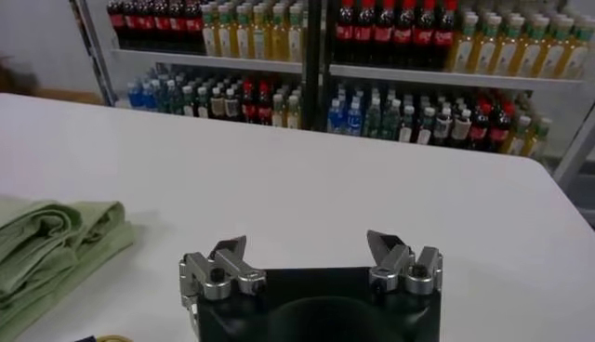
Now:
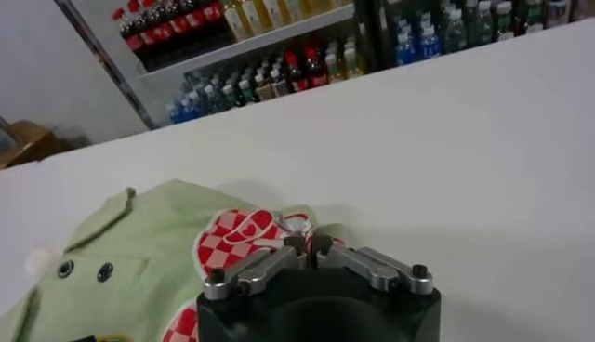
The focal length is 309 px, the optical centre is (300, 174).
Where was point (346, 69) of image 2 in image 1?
[287, 110]
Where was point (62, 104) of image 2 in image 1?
[23, 38]
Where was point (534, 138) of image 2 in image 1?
[290, 190]
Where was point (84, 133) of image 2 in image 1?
[35, 72]
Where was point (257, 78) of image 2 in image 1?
[215, 90]
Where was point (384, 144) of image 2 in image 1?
[226, 169]
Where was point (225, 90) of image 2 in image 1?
[185, 90]
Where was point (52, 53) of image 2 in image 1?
out of view
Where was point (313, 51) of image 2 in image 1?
[266, 86]
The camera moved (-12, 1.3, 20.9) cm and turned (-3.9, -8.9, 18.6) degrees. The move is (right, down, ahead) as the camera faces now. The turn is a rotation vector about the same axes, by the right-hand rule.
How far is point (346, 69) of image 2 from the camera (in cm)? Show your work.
Same point in image 1: (287, 110)
Lens distortion: small
Without the rotation = (287, 110) rotated by (3.9, 8.9, -18.6) degrees = (311, 88)
Disparity in x = 311 - 346 = -35 px
Pixels from centre = 311 - 300 = 11 px
Depth = (focal length * move right - pixels from centre * move ahead) / disparity = (309 * (-12) - 11 * 20.9) / (-35) = (-3708 - 229.9) / (-35) = -3937.9 / (-35) = 112.5 cm
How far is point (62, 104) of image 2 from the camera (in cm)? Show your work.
Same point in image 1: (23, 38)
Lens distortion: small
Without the rotation = (23, 38) rotated by (3.9, 8.9, -18.6) degrees = (67, 111)
Disparity in y = 111 - 104 = 7 px, too small to triangulate
Estimated depth ≈ 215.1 cm
